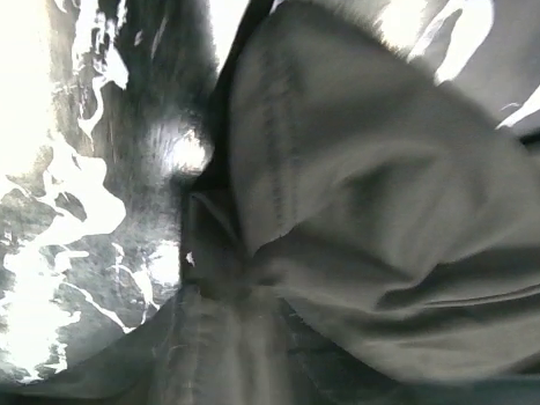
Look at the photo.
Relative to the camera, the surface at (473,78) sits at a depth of 16 centimeters.
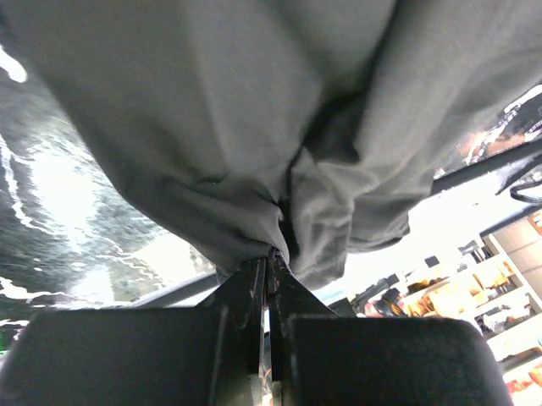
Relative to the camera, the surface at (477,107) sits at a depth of 16 centimeters.
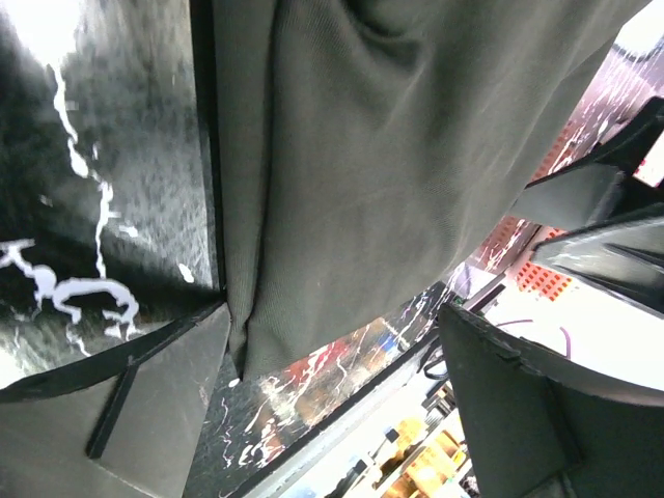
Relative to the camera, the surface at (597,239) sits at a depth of 21 centimeters.
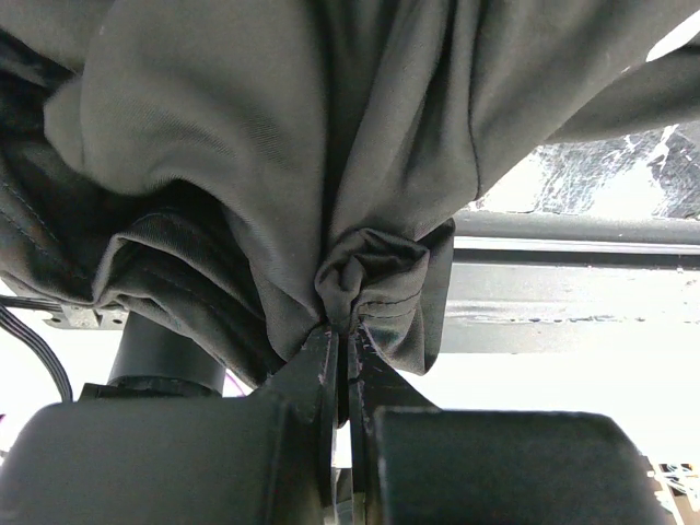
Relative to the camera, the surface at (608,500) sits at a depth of 3 centimeters.
